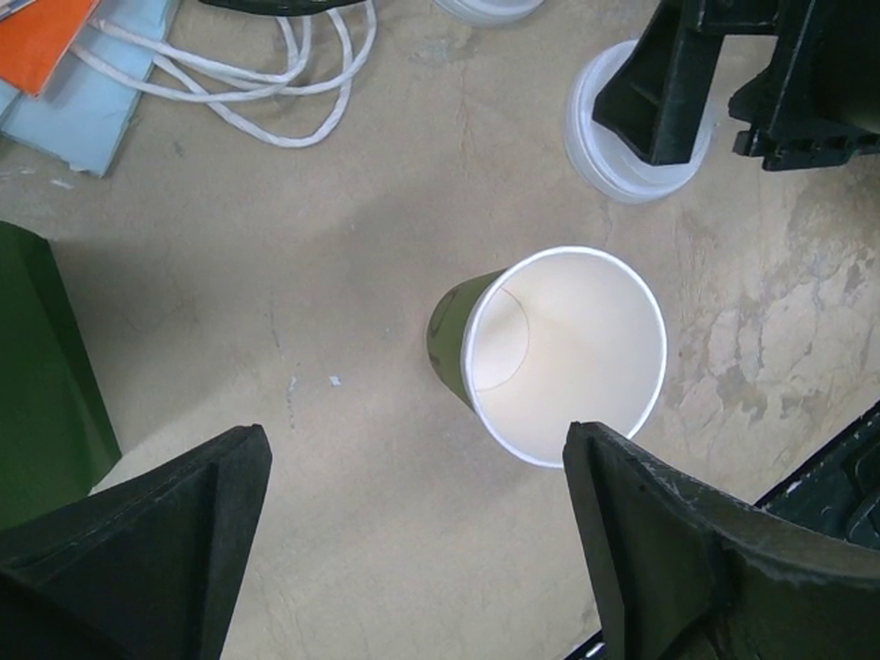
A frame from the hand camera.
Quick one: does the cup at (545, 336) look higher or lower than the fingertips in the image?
higher
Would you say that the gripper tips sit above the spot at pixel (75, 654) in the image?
yes
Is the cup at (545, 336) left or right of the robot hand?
right
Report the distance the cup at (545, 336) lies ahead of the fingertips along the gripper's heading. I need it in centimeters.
14.5
